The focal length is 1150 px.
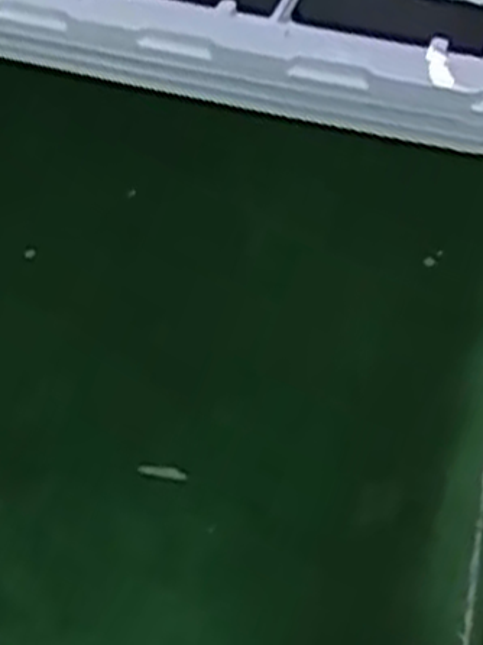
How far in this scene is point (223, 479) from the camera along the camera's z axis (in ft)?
1.22

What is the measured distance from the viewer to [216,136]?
510 millimetres

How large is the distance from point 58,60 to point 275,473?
0.25 metres

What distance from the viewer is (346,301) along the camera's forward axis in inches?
16.98

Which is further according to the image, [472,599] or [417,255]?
[417,255]

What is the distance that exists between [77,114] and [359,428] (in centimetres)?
21.3

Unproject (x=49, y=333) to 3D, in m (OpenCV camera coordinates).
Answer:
(-0.069, 0.004, 0.417)

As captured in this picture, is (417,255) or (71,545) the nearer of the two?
(71,545)

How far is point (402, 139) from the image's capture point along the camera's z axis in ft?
1.67

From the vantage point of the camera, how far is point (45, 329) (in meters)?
0.42

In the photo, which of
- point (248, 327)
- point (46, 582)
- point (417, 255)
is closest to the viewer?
point (46, 582)

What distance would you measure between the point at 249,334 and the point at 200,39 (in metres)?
0.16

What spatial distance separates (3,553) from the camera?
1.130 feet

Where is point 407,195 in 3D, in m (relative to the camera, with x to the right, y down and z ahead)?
(0.069, -0.053, 0.503)

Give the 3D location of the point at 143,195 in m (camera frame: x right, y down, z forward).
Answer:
(-0.040, -0.051, 0.475)

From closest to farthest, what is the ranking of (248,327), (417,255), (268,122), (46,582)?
(46,582) → (248,327) → (417,255) → (268,122)

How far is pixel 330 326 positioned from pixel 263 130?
0.13 meters

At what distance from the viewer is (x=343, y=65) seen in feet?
1.64

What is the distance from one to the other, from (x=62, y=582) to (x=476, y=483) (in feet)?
0.45

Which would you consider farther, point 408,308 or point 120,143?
point 120,143

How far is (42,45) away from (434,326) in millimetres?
229

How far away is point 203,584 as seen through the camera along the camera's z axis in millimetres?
343

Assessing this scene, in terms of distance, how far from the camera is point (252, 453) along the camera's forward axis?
38.0cm
